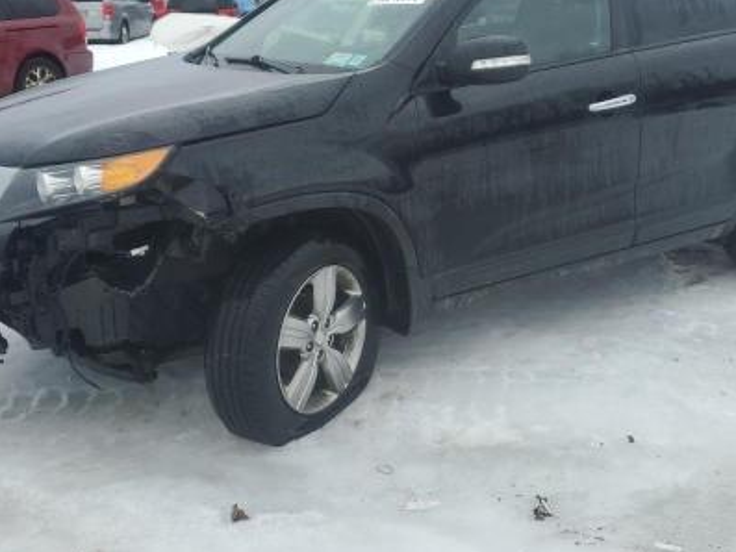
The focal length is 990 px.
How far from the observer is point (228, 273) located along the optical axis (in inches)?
127

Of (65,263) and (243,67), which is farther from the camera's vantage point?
(243,67)

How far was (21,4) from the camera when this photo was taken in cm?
1097

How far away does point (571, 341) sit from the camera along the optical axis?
428 cm

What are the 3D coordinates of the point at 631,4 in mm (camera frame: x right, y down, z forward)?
(1129, -1163, 4160)

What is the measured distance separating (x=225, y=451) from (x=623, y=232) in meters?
1.91

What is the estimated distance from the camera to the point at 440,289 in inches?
146

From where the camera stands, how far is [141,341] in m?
3.16

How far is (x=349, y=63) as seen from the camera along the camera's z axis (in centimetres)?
361

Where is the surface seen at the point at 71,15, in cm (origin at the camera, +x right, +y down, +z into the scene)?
(-346, -303, 1140)

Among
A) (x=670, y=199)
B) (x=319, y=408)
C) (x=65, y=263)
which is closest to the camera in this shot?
(x=65, y=263)

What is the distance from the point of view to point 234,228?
308 centimetres

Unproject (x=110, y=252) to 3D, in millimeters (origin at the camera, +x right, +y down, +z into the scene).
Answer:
(-786, -71, 3026)

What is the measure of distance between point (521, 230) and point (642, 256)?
2.65 ft

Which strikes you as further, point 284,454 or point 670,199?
point 670,199

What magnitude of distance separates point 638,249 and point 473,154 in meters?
1.08

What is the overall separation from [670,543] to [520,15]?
207 cm

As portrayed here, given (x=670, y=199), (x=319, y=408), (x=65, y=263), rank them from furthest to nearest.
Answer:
(x=670, y=199), (x=319, y=408), (x=65, y=263)

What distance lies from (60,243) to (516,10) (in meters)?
1.99

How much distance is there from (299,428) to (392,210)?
0.83 m

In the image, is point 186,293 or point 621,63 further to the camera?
point 621,63

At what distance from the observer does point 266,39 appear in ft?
13.9

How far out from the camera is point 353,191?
332cm
